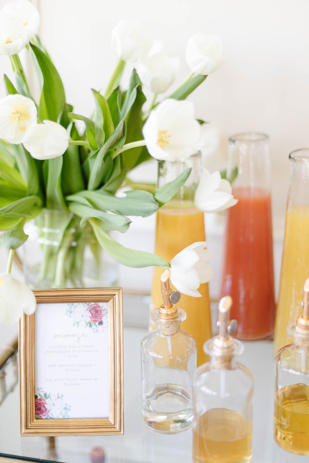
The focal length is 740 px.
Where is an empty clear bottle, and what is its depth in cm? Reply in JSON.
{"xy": [167, 367], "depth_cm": 87.1}
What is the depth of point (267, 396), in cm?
92.9
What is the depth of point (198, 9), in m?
1.053
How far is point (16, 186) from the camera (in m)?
0.926
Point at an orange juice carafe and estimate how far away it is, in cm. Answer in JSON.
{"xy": [177, 239], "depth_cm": 91.6}
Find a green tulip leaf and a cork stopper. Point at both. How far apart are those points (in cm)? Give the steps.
Green tulip leaf: pixel (118, 203), depth ≈ 88.6 cm
Cork stopper: pixel (224, 337), depth ≈ 74.8 cm
Difference across the image ≈ 18.1 cm
Depth difference = 88.6 - 74.8 = 13.8 cm
Straight-line distance = sqrt(difference across the image^2 + depth difference^2) = sqrt(18.1^2 + 13.8^2) = 22.8 cm
